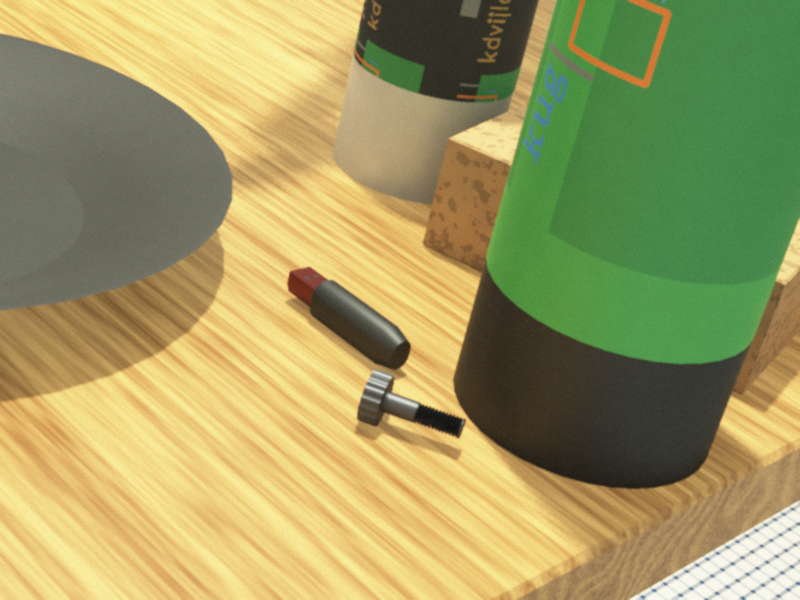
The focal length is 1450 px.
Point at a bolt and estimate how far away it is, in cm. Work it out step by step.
Position in the image: (402, 407)
Edge pixels: (362, 393), (463, 427)
Apparent size = √((463 − 362)² + (427 − 393)²) = 107 px
Physical size ≈ 2.8 cm
Distance = focal length × physical size / apparent size = 1450 × 2.8 / 107 = 37.9 cm
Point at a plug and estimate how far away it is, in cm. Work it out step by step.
Position in the image: (350, 318)
Edge pixels: (335, 333), (360, 300)
Apparent size = √((360 − 335)² + (333 − 300)²) = 41 px
Physical size ≈ 1.2 cm
Distance = focal length × physical size / apparent size = 1450 × 1.2 / 41 = 42.4 cm
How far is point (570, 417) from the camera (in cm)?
37.6
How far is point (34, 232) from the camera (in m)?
0.430
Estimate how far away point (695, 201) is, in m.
0.345
